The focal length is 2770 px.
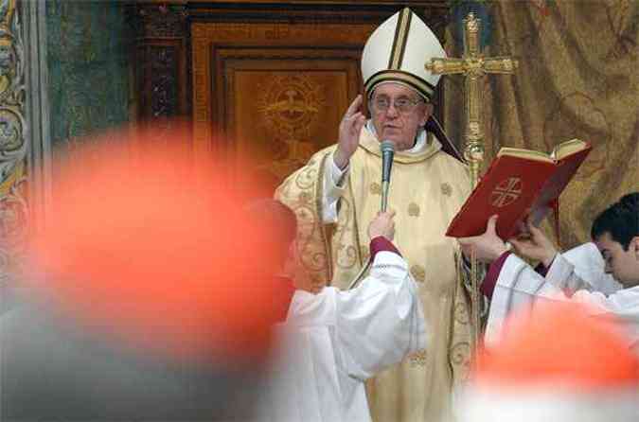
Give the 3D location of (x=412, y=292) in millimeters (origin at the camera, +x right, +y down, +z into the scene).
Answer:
(316, 279, 9437)

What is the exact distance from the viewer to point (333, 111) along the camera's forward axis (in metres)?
16.5

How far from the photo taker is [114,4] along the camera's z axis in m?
16.0

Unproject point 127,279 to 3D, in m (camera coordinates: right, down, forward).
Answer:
(-0.33, 0.12, 4.76)

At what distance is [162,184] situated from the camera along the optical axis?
16.2 feet

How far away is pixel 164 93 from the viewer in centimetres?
1581

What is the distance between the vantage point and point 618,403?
5664mm

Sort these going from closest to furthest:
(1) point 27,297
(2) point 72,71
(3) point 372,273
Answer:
(1) point 27,297, (3) point 372,273, (2) point 72,71

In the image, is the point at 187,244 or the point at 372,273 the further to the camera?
the point at 372,273

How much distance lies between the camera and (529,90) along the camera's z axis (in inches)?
655

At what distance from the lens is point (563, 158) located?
9.96 m

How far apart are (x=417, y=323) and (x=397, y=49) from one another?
7.34ft

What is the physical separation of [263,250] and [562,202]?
977cm

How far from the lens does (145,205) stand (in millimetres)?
4906

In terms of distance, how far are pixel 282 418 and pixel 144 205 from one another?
387 centimetres

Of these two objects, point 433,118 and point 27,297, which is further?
point 433,118

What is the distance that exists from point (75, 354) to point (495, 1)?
40.1 ft

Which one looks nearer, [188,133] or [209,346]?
[209,346]

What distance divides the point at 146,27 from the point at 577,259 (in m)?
4.66

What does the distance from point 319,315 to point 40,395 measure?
4.32 m

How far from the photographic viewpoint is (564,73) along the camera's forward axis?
16.5 metres

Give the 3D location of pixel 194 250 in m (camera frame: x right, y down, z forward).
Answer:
(-0.23, 0.07, 5.03)

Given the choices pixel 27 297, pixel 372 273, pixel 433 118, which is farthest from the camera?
pixel 433 118
